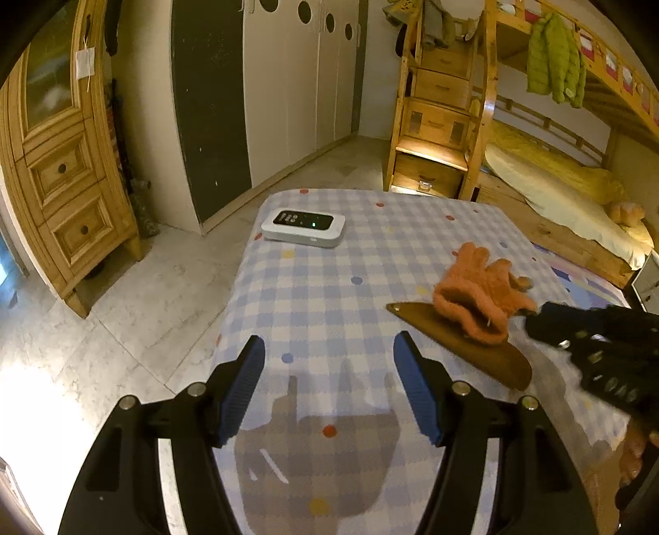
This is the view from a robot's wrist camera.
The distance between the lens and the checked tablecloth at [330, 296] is 0.236m.
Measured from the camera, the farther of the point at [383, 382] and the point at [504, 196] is the point at [504, 196].
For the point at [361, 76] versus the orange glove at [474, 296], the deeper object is the point at [361, 76].
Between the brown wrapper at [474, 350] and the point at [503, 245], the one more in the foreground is the brown wrapper at [474, 350].
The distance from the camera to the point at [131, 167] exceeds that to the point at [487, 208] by 0.430m.
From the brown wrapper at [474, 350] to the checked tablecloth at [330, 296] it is 0.138m.
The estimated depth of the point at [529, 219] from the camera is 1.039m.
